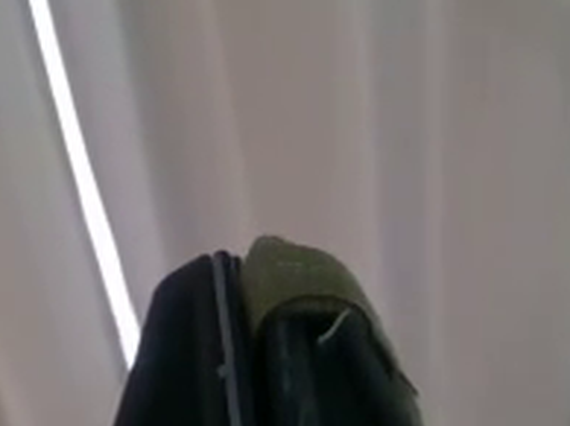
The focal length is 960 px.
Give me the range from the camera to the surface at column 270, row 27. Measure in inches. No need to be exact.
Answer:
25
Next: depth of the surface at column 390, row 275 minus depth of the surface at column 232, row 74. Measure in inches. No need to be exact.
Answer:
4
Find the distance between the surface at column 203, row 100 and the camera. Measure in inches. No need to be exact.
Answer:
26
What's the distance to the surface at column 545, row 211 from the camera position? Measure in inches. No need to be exact.
Answer:
31
Report the depth value at the surface at column 439, row 24. Measure in inches. No need to be exact.
Answer:
28
